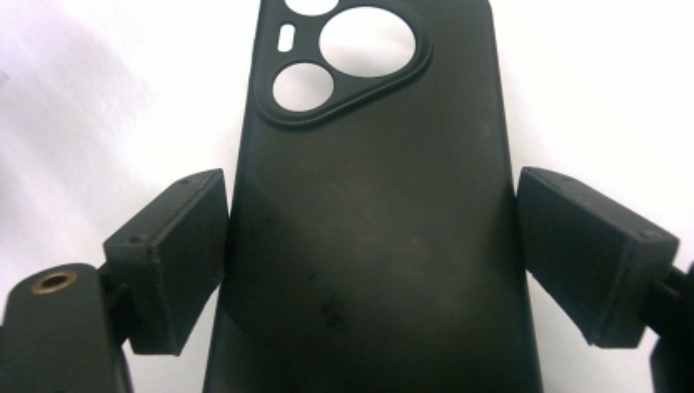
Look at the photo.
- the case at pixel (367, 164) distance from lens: 93 mm
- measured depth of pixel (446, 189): 90 mm
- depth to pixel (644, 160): 136 mm
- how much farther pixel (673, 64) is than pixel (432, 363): 71 mm
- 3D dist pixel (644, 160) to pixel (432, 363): 120 mm
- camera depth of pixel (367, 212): 89 mm
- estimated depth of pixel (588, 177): 135 mm
